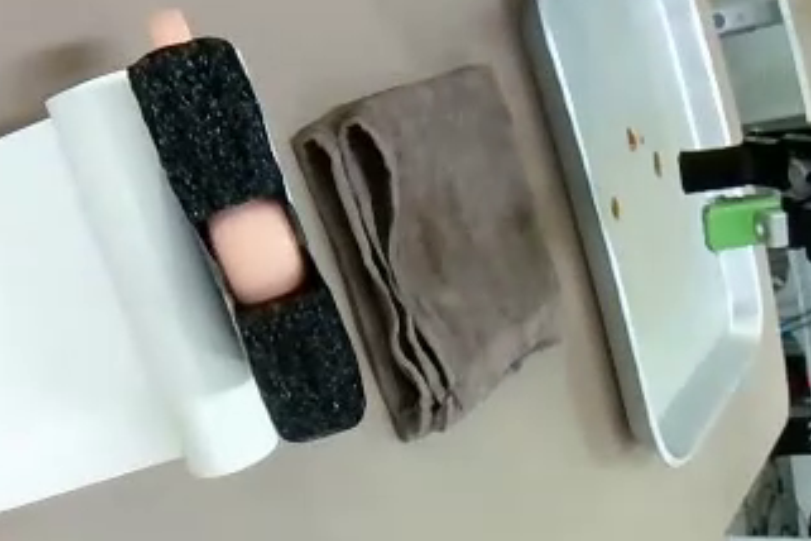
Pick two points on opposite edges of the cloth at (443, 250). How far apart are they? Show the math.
Physical span ≈ 16.0 cm
Opposite edges: (388, 92), (492, 388)
Span in the image = √((492 − 388)² + (388 − 92)²) = 314 px
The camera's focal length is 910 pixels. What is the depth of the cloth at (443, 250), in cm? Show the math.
Depth = focal length × physical span / span in the image = 910 × 16.0 / 314 = 46.4 cm
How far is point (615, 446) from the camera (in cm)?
60.9
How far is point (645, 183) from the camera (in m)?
0.67
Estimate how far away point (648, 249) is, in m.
0.67
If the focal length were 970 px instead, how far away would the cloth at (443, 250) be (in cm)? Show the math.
Depth = focal length × physical span / span in the image = 970 × 16.0 / 314 = 49.4 cm
